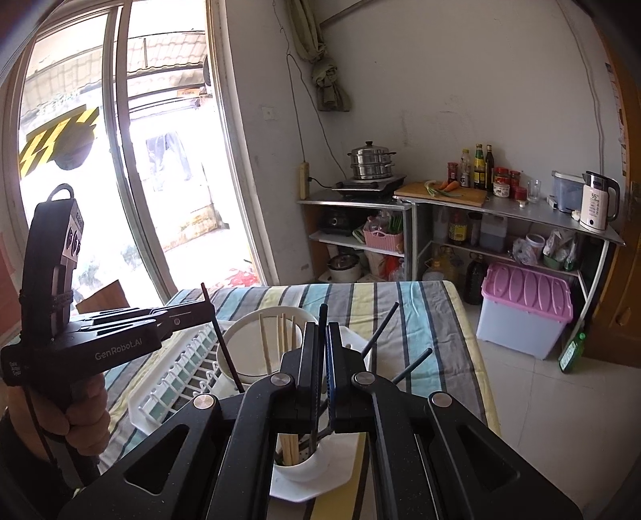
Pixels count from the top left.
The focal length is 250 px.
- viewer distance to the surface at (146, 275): 1.09 metres.
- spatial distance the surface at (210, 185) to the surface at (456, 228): 2.98 metres.
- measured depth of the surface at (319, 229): 1.70 metres.
